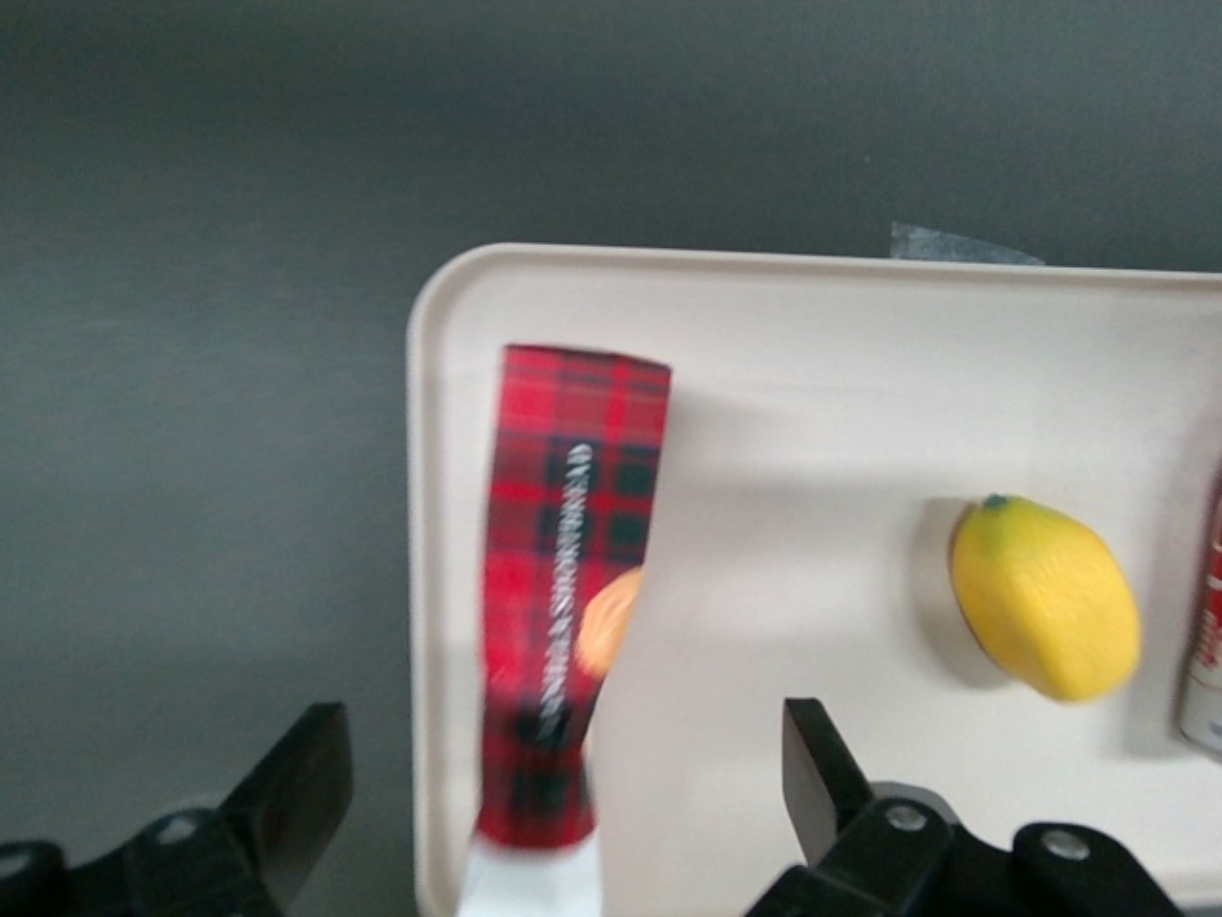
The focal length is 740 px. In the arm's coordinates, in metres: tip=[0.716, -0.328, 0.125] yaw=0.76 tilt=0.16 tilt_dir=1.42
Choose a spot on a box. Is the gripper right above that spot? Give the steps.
Box: pixel (569, 692)
Spot straight below the gripper: (559, 691)
Error right in the picture ≈ 0.002 m
Error up in the picture ≈ -0.001 m
Picture right, in the arm's axes = (cos(yaw), sin(yaw)) = (cos(0.76), sin(0.76)) = (0.725, 0.689)
Picture up, in the arm's axes = (-sin(yaw), cos(yaw)) = (-0.689, 0.725)
Move = error right × picture right + error up × picture up = 0.002 × (0.725, 0.689) + (-0.001) × (-0.689, 0.725) = (0.002, 0.001) m
Target = tip + move = (0.716, -0.328) + (0.002, 0.001) = (0.718, -0.327) m
Distance to move = √(0.002² + 0.001²) = 0.002 m
Lined up (within 0.02 m)? 0.002 < 0.02, so yes
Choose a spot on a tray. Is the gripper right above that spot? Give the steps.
Tray: pixel (802, 383)
Spot straight below the gripper: (559, 691)
Error right in the picture ≈ 0.101 m
Error up in the picture ≈ 0.076 m
Picture right, in the arm's axes = (cos(yaw), sin(yaw)) = (cos(0.76), sin(0.76)) = (0.725, 0.689)
Picture up, in the arm's axes = (-sin(yaw), cos(yaw)) = (-0.689, 0.725)
Move = error right × picture right + error up × picture up = 0.101 × (0.725, 0.689) + 0.076 × (-0.689, 0.725) = (0.021, 0.125) m
Target = tip + move = (0.716, -0.328) + (0.021, 0.125) = (0.737, -0.203) m
Distance to move = √(0.021² + 0.125²) = 0.127 m
Lined up (within 0.02 m)? 0.127 ≥ 0.02, so no
